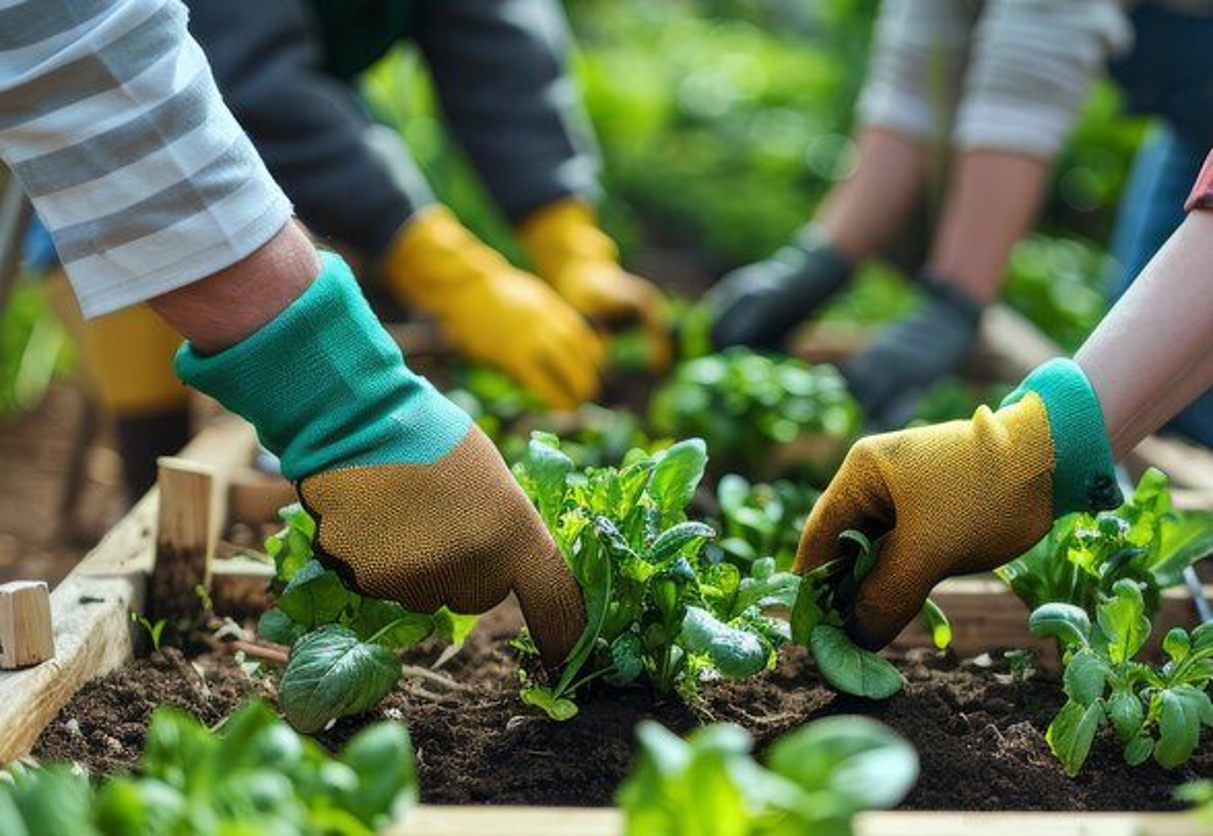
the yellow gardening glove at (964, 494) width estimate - 0.1 meters
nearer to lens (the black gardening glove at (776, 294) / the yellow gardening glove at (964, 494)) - The yellow gardening glove
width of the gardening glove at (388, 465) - 0.1 meters
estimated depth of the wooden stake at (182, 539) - 1.5 meters
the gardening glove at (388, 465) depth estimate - 1.3 meters
